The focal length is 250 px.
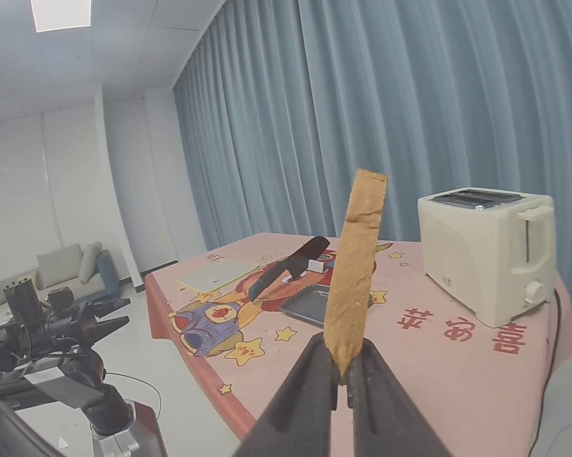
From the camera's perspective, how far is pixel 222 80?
90.70 inches

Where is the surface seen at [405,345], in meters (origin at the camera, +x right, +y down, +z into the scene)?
(0.154, 0.163, 0.294)

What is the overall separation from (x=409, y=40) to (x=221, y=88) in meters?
2.029

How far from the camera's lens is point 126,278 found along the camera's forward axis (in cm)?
364.7

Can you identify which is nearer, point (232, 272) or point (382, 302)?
point (382, 302)

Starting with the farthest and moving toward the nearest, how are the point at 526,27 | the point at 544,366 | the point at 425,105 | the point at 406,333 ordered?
the point at 425,105, the point at 526,27, the point at 406,333, the point at 544,366

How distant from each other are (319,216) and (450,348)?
1.409 meters

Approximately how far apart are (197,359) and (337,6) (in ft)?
5.396

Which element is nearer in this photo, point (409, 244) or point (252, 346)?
point (252, 346)

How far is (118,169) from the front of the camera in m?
3.557

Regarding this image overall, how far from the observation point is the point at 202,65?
102.93 inches

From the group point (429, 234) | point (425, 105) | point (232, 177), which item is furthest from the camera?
point (232, 177)

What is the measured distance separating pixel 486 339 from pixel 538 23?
1.067 metres

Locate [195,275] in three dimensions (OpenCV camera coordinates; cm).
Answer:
(-30.8, 15.8, 84.0)

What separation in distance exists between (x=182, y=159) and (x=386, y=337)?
13.796 ft

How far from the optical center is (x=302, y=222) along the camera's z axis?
1.823 meters

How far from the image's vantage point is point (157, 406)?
1308 mm

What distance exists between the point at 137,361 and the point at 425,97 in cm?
261.0

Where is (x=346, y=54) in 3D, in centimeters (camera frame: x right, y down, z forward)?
(28.5, -94.0, 112.9)

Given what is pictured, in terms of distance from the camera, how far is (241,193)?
253.2 cm

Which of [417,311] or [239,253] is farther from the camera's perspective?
[239,253]

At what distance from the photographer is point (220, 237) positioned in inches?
135.66

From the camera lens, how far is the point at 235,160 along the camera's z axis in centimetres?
246.0
